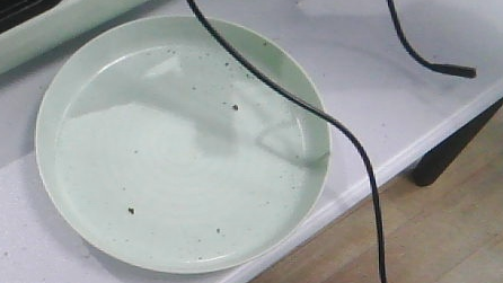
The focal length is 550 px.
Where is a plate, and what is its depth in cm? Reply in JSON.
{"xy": [177, 165], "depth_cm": 35.7}
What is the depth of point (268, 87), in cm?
38.2
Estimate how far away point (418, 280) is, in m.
1.099
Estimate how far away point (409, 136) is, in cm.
37.5
